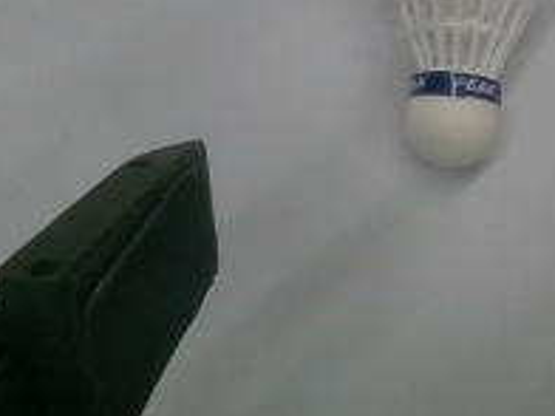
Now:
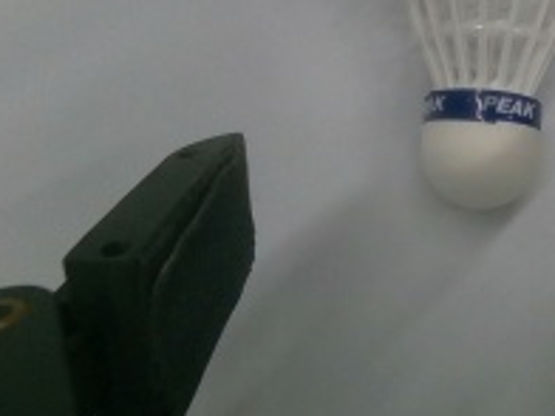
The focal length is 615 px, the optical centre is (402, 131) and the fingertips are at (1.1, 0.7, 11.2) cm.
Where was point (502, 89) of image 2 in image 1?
[471, 72]
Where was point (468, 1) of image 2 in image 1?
[446, 3]
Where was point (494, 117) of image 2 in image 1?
[464, 93]
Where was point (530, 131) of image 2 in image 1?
[492, 106]
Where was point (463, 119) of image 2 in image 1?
[440, 95]
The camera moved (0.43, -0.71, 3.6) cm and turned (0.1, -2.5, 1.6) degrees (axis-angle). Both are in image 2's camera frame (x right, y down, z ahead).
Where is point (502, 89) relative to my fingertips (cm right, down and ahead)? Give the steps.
In image 1: (471, 72)
Lens distortion: small, but the point shifts too little to triangulate reliably
Estimated depth ≈ 12.6 cm
Right of the camera = (x - centre x) * depth / focal length = (502 - 402) * 12.6 / 615 = 2.0 cm
Down from the camera = (y - centre y) * depth / focal length = (89 - 131) * 12.6 / 615 = -0.9 cm
Offset = (right, down, depth) - fingertips = (2.0, -0.9, 12.6) - (1.1, 0.7, 11.2) = (0.9, -1.6, 1.4) cm
Between the fingers? no
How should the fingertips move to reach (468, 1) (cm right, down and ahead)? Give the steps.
In image 1: (446, 3)
Lens distortion: small
Corrected for the turn = (446, 3) rotated by (-0.1, 2.5, -1.6) degrees = (469, 2)
Parallax in x = 469 - 468 = 1 px, too small to triangulate
Estimated depth ≈ 12.5 cm
Right of the camera = (x - centre x) * depth / focal length = (468 - 402) * 12.5 / 615 = 1.3 cm
Down from the camera = (y - centre y) * depth / focal length = (1 - 131) * 12.5 / 615 = -2.6 cm
Offset = (right, down, depth) - fingertips = (1.3, -2.6, 12.5) - (1.1, 0.7, 11.2) = (0.2, -3.3, 1.3) cm
Between the fingers? no
